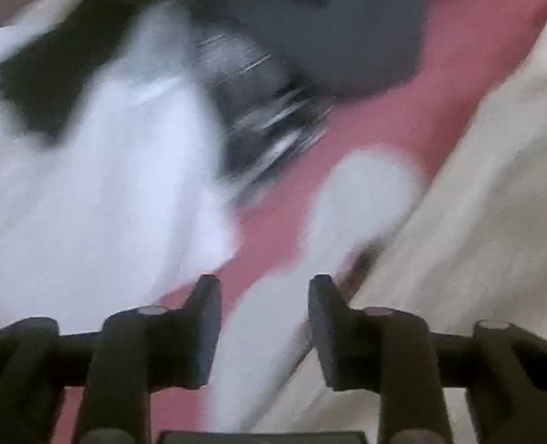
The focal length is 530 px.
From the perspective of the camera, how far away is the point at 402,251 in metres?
0.281

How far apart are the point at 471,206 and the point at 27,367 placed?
243 mm

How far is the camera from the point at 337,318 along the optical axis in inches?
4.35

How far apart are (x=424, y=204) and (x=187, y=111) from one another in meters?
0.194

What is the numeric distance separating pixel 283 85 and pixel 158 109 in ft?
0.331

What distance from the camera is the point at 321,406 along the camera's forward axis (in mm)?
261

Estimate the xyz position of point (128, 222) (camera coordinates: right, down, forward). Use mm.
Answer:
(-103, 1, 365)

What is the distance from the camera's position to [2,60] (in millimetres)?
464

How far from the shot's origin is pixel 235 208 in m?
0.388

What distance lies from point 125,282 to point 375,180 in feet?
0.606

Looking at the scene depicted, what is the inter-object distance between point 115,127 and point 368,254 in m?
0.205

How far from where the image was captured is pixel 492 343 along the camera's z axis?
87 millimetres

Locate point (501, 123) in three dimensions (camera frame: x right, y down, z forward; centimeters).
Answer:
(13.2, -5.5, 28.0)

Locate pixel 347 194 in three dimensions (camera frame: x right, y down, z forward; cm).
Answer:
(4.7, -1.8, 33.4)

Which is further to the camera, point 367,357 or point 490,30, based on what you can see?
point 490,30

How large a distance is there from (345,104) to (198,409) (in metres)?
0.231

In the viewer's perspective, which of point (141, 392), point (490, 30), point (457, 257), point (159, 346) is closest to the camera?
point (141, 392)

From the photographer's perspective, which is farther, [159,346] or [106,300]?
[106,300]

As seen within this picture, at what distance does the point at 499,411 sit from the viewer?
0.072m

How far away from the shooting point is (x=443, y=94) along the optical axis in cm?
33.0

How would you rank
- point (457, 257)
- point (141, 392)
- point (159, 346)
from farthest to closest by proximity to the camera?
1. point (457, 257)
2. point (159, 346)
3. point (141, 392)

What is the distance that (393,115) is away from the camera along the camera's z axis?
1.140 ft
